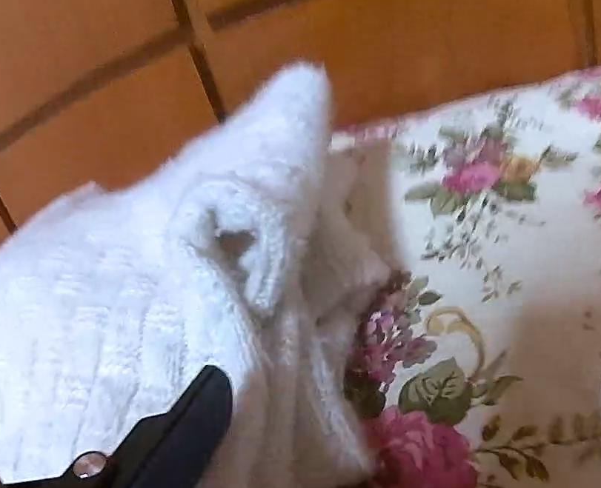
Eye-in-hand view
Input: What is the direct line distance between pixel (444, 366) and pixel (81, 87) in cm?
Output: 48.6
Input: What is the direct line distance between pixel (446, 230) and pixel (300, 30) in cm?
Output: 28.6
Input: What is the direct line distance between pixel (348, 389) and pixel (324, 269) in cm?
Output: 4.6
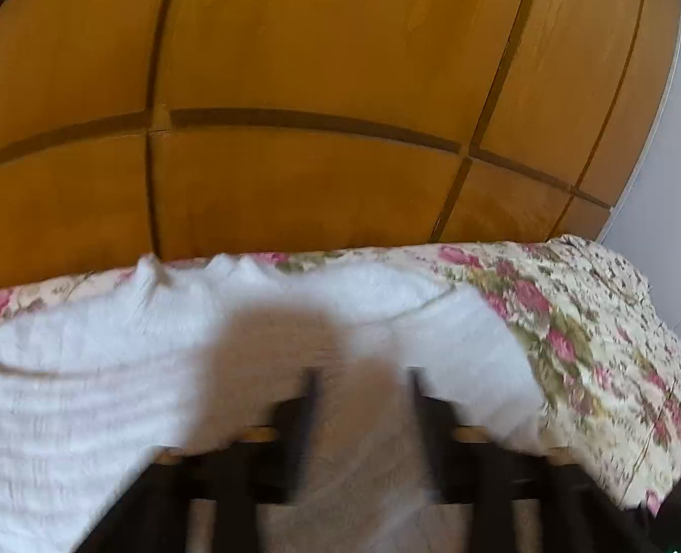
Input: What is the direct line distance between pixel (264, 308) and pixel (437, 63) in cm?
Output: 32.0
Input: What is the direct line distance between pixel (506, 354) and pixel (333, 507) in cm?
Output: 18.2
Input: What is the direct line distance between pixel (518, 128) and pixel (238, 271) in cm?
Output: 43.9
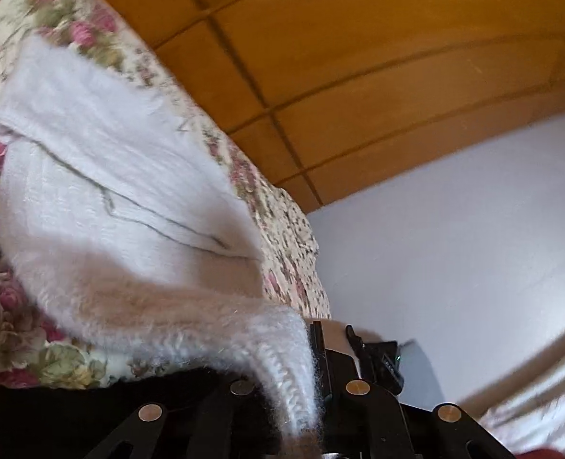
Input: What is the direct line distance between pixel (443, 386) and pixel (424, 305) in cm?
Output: 37.0
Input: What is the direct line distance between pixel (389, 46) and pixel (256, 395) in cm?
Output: 88.7
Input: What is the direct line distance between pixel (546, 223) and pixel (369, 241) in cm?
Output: 90.9
